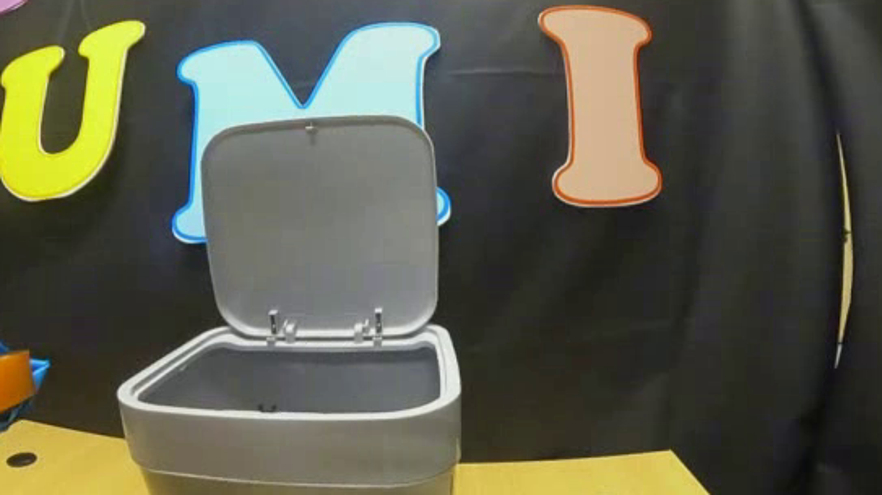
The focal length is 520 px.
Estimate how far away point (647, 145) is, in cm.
59.5
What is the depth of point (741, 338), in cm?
61.4
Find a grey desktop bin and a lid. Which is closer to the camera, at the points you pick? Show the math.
Grey desktop bin: pixel (304, 401), depth ≈ 44.3 cm
Lid: pixel (319, 185), depth ≈ 39.1 cm
Comparison: 39.1 < 44.3
Closer to the camera: lid
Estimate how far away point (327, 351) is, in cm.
42.2
